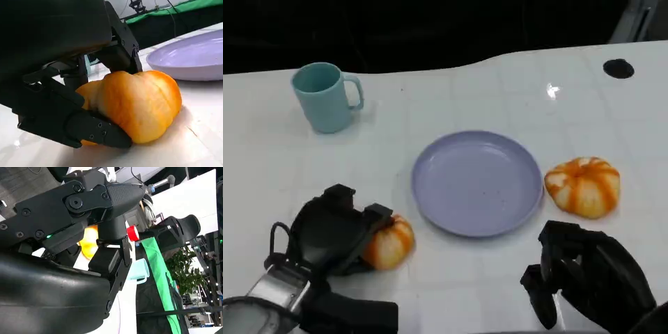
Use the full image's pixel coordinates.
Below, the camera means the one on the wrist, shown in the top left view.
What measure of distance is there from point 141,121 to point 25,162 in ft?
0.411

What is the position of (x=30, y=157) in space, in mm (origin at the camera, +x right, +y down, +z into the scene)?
(-82, 76, 161)

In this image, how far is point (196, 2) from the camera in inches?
29.86

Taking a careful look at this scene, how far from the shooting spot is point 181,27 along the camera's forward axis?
809 mm

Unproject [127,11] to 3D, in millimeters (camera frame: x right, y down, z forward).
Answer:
(181, -841, 1875)

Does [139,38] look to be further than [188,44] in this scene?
Yes

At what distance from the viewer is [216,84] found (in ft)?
0.592

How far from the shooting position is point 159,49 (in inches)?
10.74

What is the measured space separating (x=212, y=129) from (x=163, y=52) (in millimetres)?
182

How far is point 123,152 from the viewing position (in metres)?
0.127

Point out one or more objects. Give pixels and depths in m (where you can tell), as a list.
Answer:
- plate [202,59]: 0.253 m
- roll [141,102]

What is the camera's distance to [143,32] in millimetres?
846

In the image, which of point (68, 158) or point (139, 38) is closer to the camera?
point (68, 158)

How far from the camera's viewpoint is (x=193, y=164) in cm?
9.7

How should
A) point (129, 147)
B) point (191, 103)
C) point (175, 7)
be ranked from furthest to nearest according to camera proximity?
point (175, 7), point (191, 103), point (129, 147)

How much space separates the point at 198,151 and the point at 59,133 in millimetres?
91

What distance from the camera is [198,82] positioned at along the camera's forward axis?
19.7 centimetres

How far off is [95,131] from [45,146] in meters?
0.101
